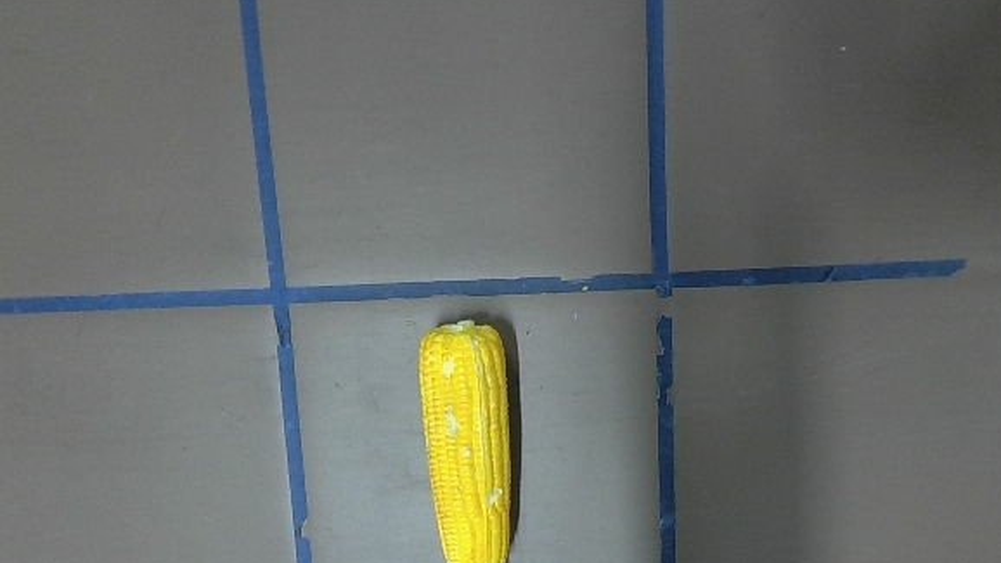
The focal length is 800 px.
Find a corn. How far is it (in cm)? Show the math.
Position in the image: (463, 385)
Endpoints: (429, 471), (509, 465)
Size in the image = √((509 - 429)² + (471 - 465)²) = 80 px
True size ≈ 4.7 cm
Distance = focal length · true size / size in the image = 800 · 4.7 / 80 = 47.0 cm
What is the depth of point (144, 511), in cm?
52.8
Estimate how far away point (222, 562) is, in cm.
53.4
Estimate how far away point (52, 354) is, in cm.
51.1
